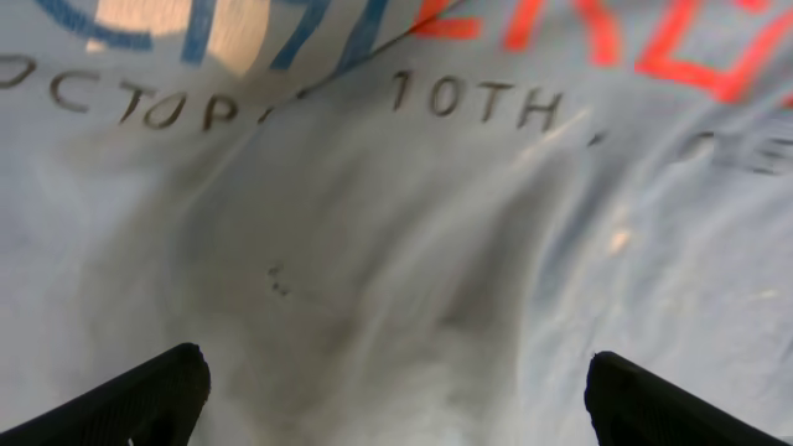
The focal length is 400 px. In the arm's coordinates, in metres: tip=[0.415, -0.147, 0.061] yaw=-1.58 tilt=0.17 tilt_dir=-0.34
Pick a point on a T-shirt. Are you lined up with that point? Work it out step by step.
T-shirt: at (411, 197)
Where the gripper would land: (386, 260)
Gap right in the picture ≈ 0.009 m
Gap up in the picture ≈ 0.025 m
Picture right, in the arm's axes = (cos(yaw), sin(yaw)) = (cos(-1.58), sin(-1.58)) = (-0.009, -1.000)
Picture up, in the arm's axes = (-sin(yaw), cos(yaw)) = (1.000, -0.009)
Move = gap right · picture right + gap up · picture up = 0.009 · (-0.009, -1.000) + 0.025 · (1.000, -0.009) = (0.025, -0.009) m
New position = tip + move = (0.415, -0.147) + (0.025, -0.009) = (0.440, -0.156) m
Length of the move = √(0.025² + (-0.009)²) = 0.027 m
Lined up (within 0.02 m)? 0.027 ≥ 0.02, so no
